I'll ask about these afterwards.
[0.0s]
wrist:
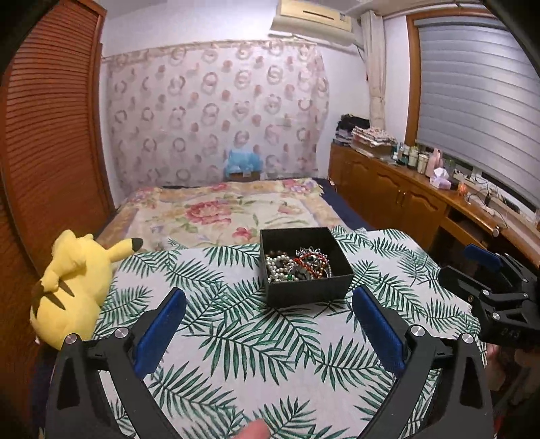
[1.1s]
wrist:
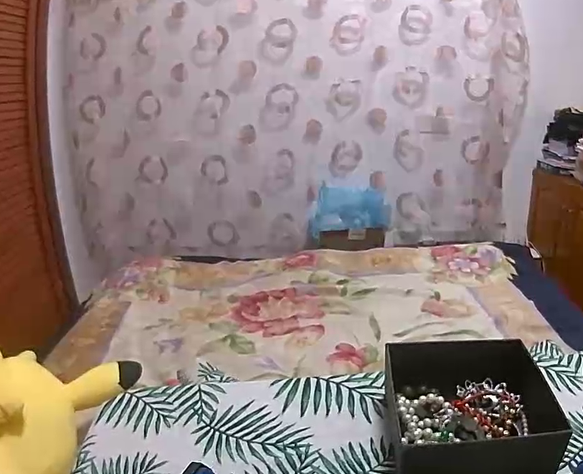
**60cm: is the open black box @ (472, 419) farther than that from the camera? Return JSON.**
{"answer": false}

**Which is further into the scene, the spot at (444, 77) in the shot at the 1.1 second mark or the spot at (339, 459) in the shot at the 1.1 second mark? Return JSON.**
{"answer": "spot at (444, 77) in the shot at the 1.1 second mark"}

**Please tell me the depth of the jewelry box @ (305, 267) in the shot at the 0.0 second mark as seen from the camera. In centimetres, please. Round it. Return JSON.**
{"answer_cm": 33}

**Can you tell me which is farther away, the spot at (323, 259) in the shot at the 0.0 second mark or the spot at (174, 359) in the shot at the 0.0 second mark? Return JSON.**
{"answer": "spot at (323, 259) in the shot at the 0.0 second mark"}

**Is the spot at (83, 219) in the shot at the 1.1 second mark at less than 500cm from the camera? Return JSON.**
{"answer": true}

